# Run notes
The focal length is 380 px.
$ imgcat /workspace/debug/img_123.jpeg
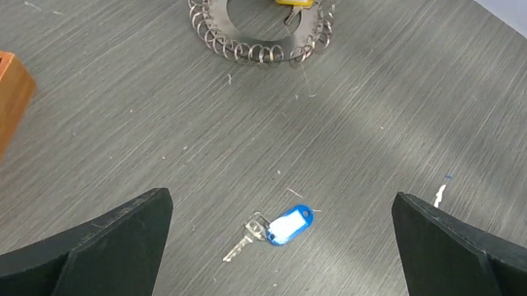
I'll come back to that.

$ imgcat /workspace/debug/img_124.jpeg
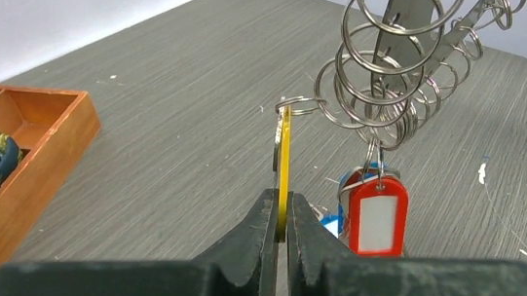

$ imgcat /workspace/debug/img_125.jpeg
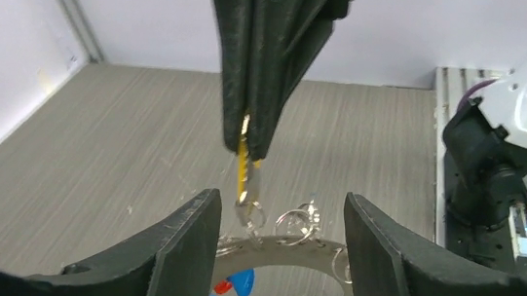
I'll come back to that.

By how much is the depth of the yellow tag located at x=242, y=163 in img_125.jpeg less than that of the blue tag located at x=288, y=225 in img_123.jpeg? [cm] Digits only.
19.2

